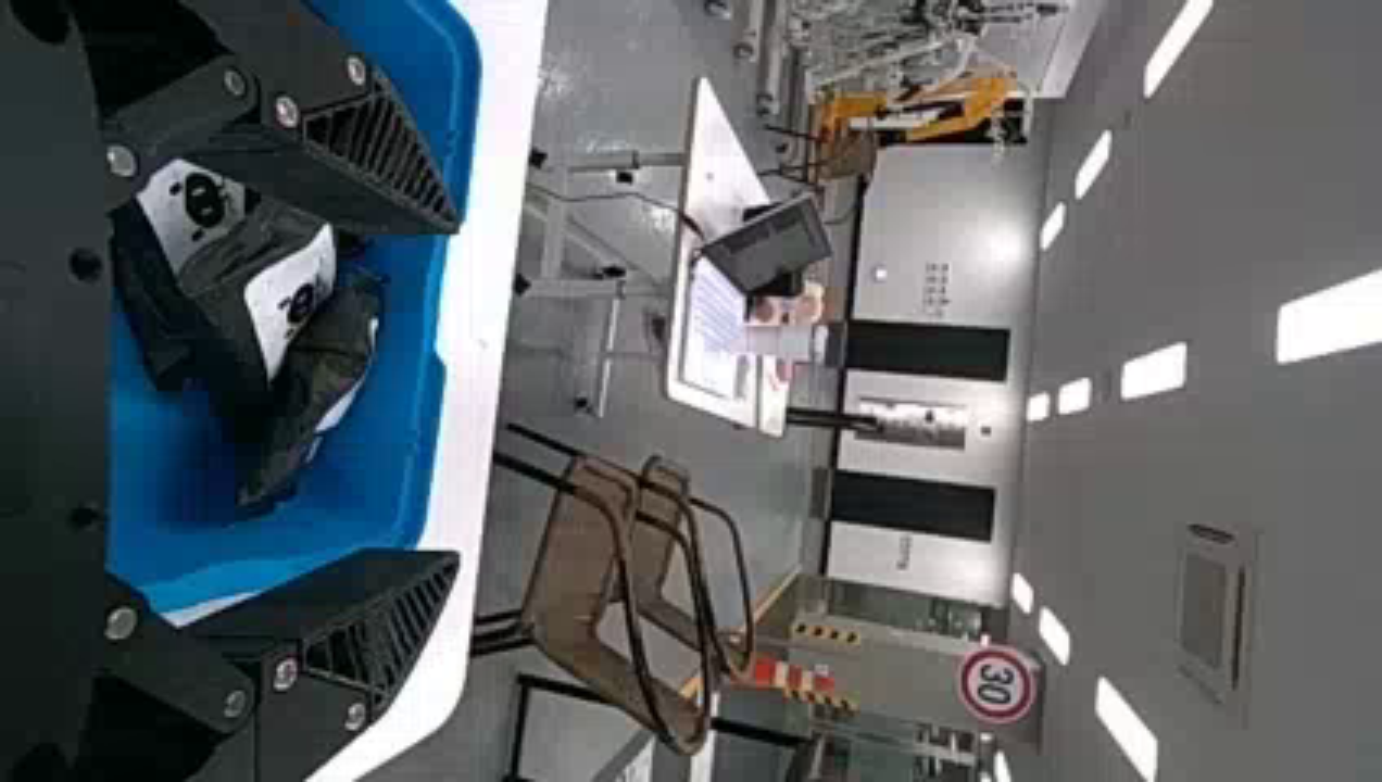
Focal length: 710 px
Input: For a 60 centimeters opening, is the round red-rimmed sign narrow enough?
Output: Yes
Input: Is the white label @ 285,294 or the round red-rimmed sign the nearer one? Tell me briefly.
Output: Going with the white label.
